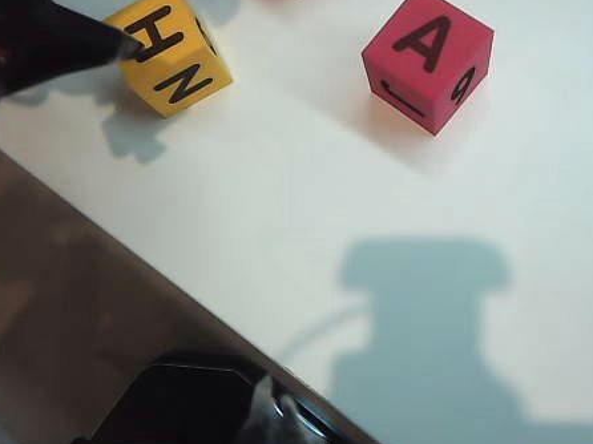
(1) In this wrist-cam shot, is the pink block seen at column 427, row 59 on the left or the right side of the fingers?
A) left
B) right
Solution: B)
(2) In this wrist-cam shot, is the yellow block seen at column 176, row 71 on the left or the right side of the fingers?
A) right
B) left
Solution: B)
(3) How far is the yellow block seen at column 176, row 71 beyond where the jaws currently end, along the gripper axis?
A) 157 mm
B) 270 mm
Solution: B)
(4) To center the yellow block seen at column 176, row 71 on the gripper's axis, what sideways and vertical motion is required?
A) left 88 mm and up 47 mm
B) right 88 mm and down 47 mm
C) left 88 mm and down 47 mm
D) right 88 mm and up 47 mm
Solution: C)
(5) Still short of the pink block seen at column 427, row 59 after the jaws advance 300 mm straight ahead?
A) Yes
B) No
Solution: B)
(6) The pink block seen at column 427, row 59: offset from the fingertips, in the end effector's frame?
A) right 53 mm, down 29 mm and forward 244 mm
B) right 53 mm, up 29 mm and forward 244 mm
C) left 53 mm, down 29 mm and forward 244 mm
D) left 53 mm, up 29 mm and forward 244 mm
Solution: A)
